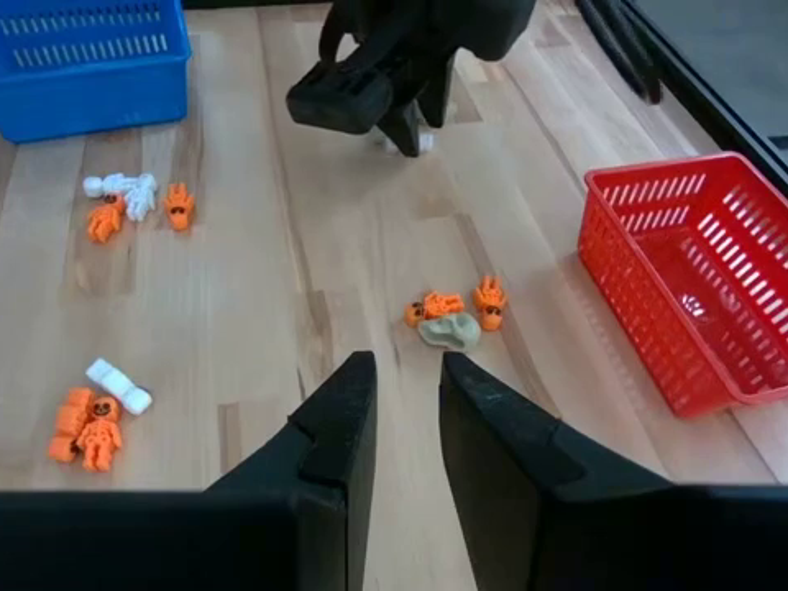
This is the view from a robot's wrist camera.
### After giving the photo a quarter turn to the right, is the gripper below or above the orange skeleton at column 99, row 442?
Below

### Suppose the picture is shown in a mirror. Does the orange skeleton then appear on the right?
Yes

